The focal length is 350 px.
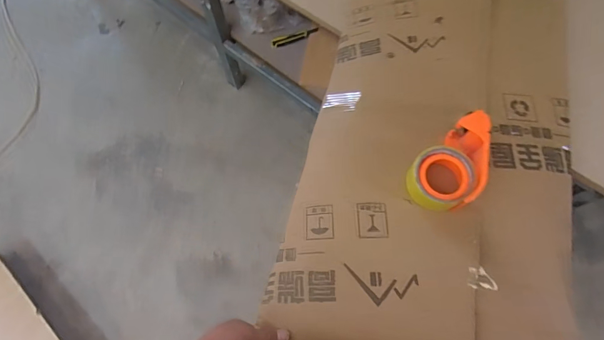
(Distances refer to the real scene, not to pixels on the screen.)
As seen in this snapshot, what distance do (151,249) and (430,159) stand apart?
3.828 ft

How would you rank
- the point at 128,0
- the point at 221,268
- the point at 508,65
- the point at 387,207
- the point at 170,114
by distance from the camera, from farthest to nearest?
the point at 128,0, the point at 170,114, the point at 221,268, the point at 508,65, the point at 387,207

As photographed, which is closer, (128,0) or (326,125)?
(326,125)

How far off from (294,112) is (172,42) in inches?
28.82

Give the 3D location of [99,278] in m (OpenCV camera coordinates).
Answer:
(-0.753, 0.404, 1.317)

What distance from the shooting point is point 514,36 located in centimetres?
66.1

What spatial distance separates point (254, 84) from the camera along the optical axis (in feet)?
5.342

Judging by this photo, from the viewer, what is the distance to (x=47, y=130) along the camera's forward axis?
1524 millimetres

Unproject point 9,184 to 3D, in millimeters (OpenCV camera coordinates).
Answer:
(-1179, 59, 1427)

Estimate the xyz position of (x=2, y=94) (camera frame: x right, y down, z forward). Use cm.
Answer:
(-138.7, -35.2, 164.1)

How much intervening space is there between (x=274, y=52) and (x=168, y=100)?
55.4 cm

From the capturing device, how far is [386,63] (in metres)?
0.664

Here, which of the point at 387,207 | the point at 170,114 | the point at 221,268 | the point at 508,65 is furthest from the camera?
the point at 170,114

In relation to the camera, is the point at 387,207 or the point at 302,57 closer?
the point at 387,207

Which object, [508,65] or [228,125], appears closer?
[508,65]

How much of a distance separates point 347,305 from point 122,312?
1069 mm

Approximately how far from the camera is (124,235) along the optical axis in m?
1.385

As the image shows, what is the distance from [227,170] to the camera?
4.946 ft

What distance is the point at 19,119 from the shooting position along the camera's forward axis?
5.236 feet

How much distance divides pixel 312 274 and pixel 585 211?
1.284 m

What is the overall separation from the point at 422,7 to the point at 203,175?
1085 mm

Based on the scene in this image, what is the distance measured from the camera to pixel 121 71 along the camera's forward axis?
1.653 meters

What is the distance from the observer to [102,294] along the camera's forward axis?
1.290 m
